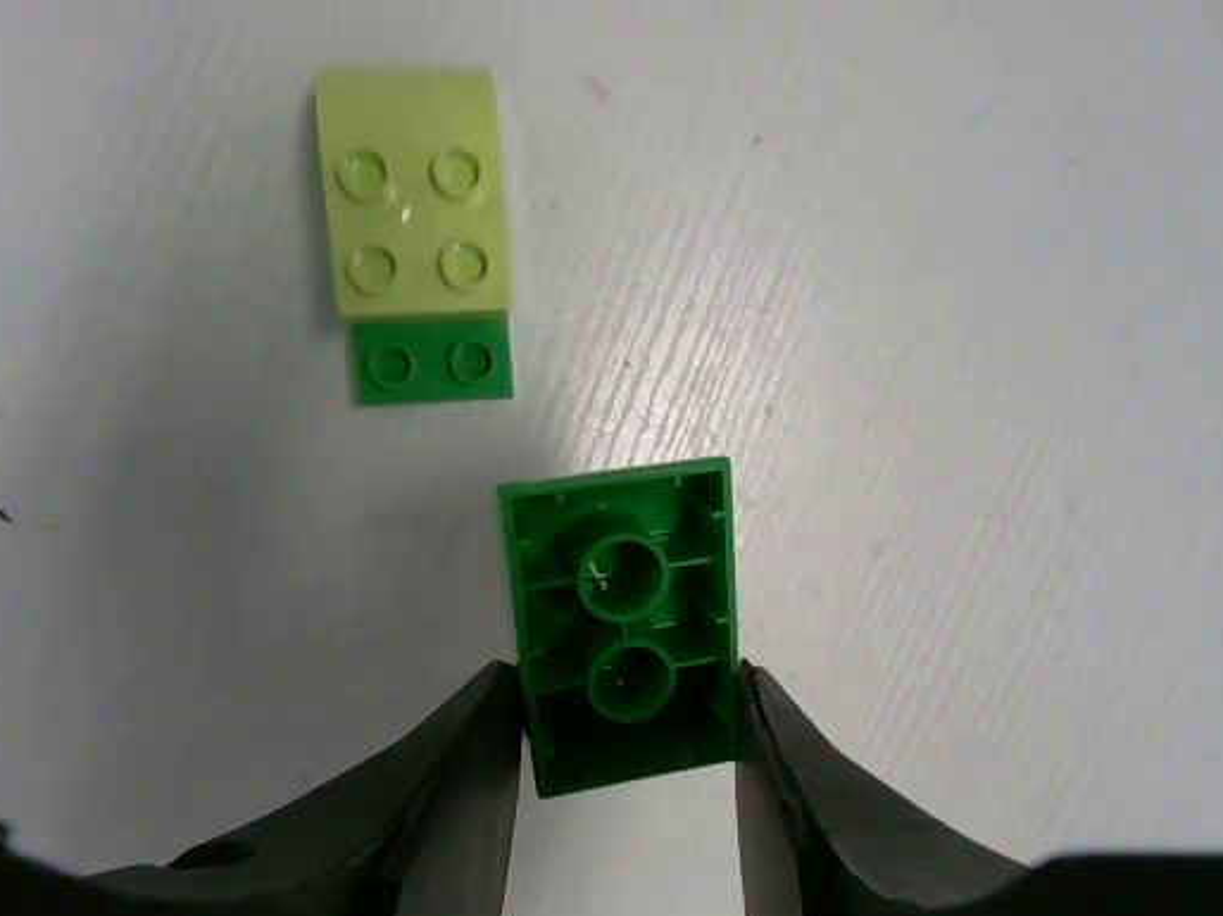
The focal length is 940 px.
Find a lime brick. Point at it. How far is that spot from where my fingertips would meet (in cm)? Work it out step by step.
Where the fingertips would meet: at (629, 688), depth ~ 14.9 cm
Lime brick: at (408, 136), depth ~ 16.6 cm
Forward = object depth - fingertip depth = 16.6 - 14.9 = 1.7 cm
Right of the fingertips ~ -4.1 cm
Down from the fingertips ~ -9.7 cm
Straight-line distance = sqrt(forward**2 + right**2 + down**2) = sqrt(1.7**2 + (-4.1)**2 + (-9.7)**2) = 10.7 cm
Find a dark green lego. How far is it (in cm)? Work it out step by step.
Location: (624, 584)
Opposite edges: (613, 473), (649, 773)
Size in the image = sqrt((649 - 613)**2 + (773 - 473)**2) = 302 px
Actual size ~ 4.5 cm
Distance = focal length * actual size / size in the image = 940 * 4.5 / 302 = 14.0 cm
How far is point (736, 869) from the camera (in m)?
0.236
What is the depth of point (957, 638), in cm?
23.9
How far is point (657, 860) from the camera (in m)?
0.231
